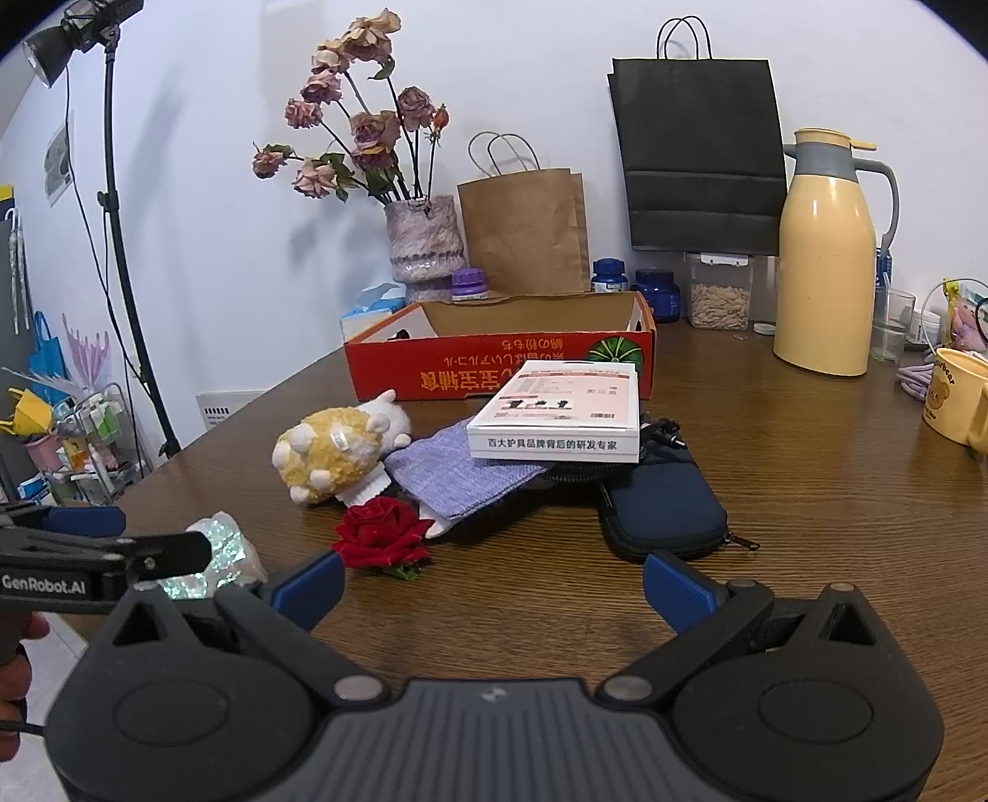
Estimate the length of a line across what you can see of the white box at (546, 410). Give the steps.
Physical span ≈ 9.4 cm
Endpoints: (481, 410), (638, 412)
Span in the image = √((638 − 481)² + (412 − 410)²) = 157 px
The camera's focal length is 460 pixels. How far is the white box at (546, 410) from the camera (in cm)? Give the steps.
Depth = focal length × physical span ÷ span in the image = 460 × 9.4 ÷ 157 = 27.5 cm
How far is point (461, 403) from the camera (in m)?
0.469
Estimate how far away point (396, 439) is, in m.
0.356
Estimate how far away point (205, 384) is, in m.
1.185
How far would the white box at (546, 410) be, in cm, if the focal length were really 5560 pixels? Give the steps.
Depth = focal length × physical span ÷ span in the image = 5560 × 9.4 ÷ 157 = 332.9 cm
